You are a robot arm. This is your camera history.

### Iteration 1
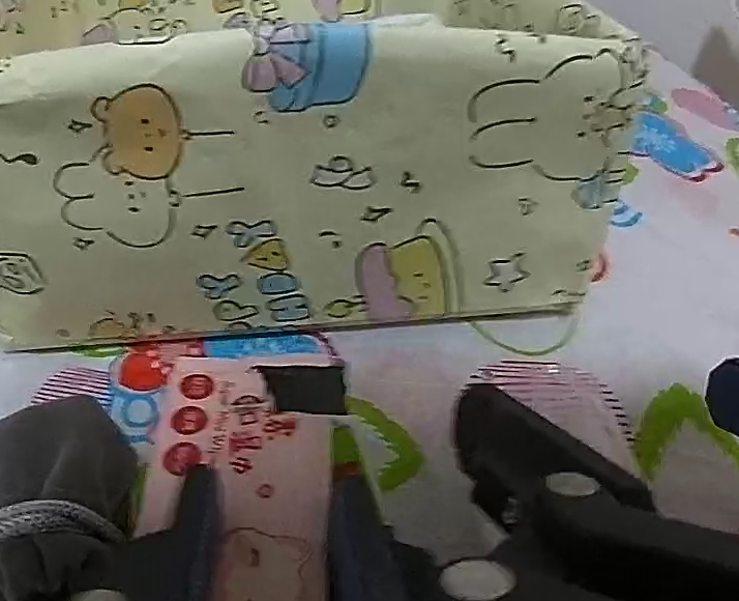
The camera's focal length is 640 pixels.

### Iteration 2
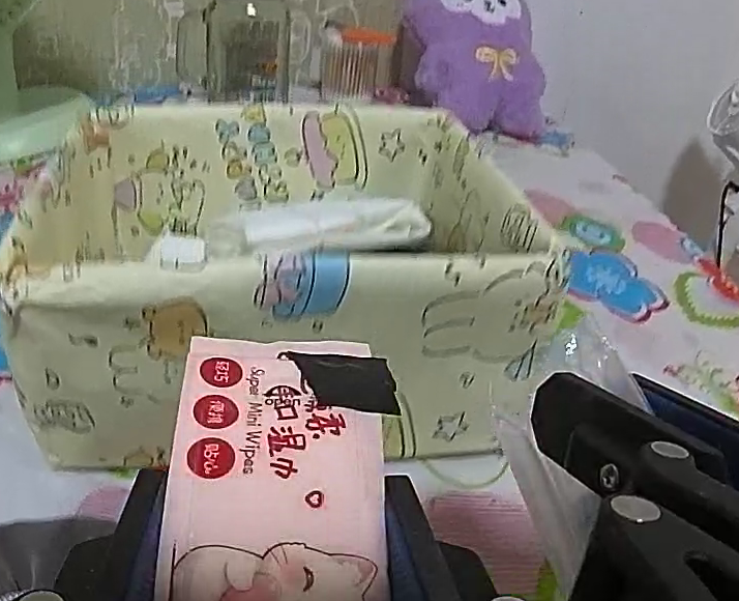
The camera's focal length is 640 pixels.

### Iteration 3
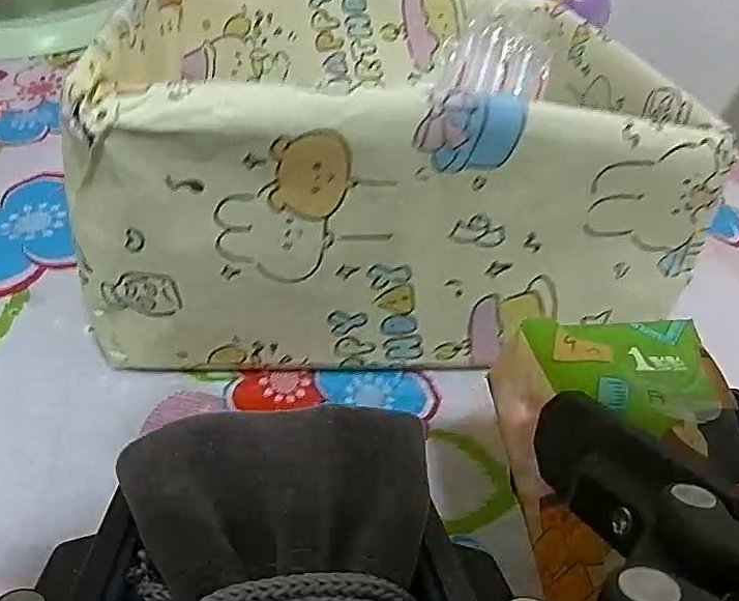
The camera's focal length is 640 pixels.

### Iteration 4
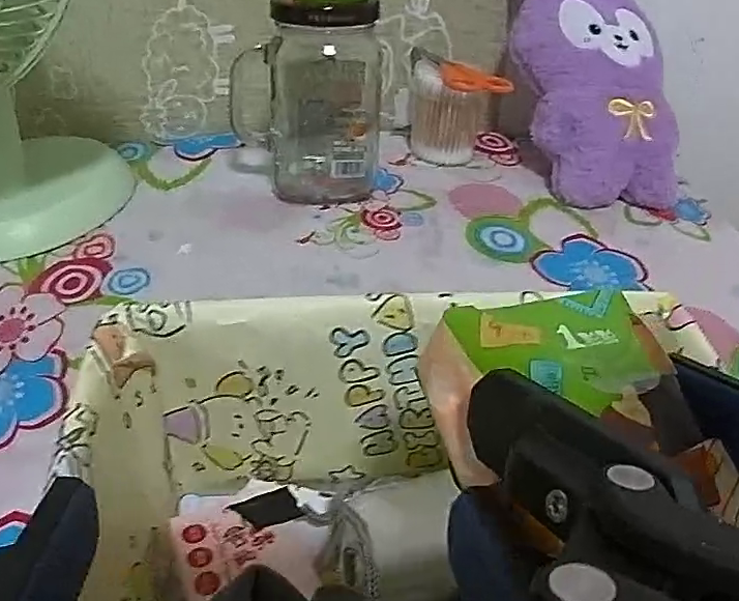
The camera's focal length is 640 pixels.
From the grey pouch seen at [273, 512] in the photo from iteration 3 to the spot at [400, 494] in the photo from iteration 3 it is 19 mm.
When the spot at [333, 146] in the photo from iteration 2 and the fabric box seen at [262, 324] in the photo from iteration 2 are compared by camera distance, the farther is the spot at [333, 146] in the photo from iteration 2.
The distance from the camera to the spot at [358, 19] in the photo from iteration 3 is 272 mm.
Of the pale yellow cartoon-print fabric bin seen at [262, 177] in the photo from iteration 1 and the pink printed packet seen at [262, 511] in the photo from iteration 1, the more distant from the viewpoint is the pale yellow cartoon-print fabric bin.
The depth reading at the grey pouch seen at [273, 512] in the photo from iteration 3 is 86 mm.
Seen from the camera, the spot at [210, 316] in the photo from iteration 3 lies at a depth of 178 mm.
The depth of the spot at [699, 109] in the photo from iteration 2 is 826 mm.
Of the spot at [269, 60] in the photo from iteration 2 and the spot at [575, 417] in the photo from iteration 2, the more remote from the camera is the spot at [269, 60] in the photo from iteration 2.
